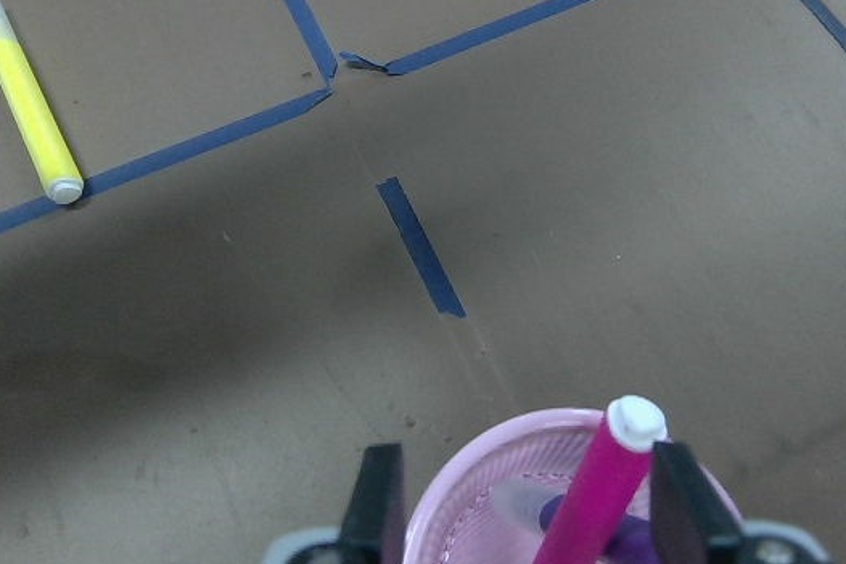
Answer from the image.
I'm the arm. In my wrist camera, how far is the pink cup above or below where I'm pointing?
Just 1.9 inches down.
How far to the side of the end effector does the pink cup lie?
0.5 inches to the left to line up with the pink cup.
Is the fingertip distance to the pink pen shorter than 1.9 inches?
yes
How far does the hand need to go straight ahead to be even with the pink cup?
Approx. 2.3 inches.
